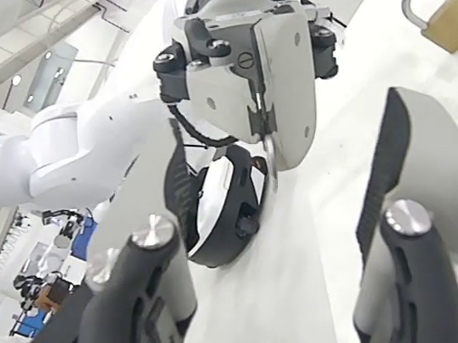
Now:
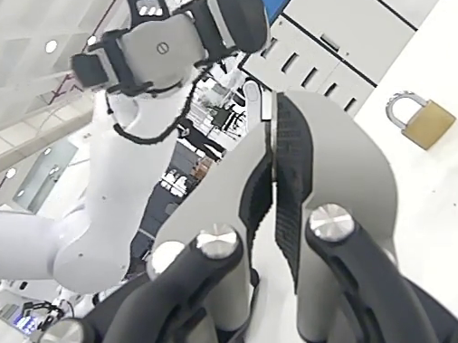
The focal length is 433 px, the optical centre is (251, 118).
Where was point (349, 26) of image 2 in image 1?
out of view
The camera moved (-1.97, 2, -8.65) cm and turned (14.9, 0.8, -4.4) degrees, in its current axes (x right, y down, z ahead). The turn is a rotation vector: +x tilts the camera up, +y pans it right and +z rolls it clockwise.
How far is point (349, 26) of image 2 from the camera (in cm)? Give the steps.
Same point in image 1: out of view, so can't triangulate
Depth: about 228.9 cm
